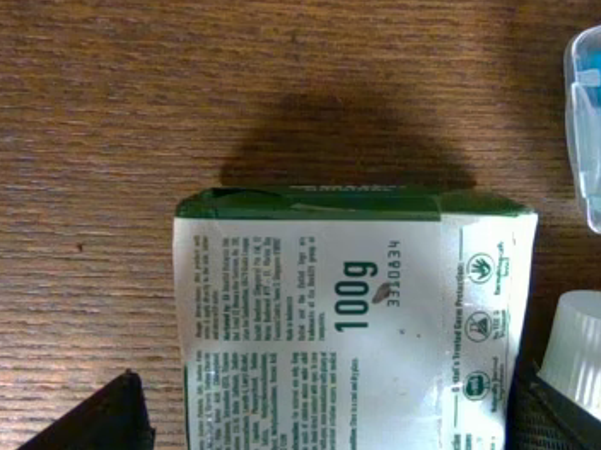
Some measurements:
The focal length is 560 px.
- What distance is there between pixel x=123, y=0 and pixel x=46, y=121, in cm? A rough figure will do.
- 3 cm
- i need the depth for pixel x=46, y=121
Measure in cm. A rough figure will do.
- 11 cm
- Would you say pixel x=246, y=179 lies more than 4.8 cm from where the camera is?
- yes
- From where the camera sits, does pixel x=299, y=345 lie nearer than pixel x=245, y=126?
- yes
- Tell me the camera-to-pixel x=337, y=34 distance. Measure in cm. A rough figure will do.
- 10 cm
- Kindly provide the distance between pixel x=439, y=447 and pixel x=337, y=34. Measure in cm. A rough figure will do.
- 7 cm
